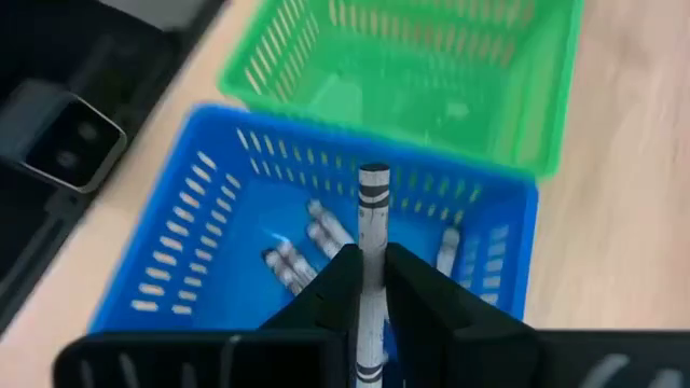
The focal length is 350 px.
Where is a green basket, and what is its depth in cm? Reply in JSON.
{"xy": [439, 74], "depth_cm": 22.0}
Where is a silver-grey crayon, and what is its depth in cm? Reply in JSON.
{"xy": [374, 172], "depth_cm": 9.6}
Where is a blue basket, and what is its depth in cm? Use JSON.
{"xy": [252, 163], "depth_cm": 18.9}
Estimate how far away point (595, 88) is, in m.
0.212
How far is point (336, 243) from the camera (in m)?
0.183
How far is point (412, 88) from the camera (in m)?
0.218
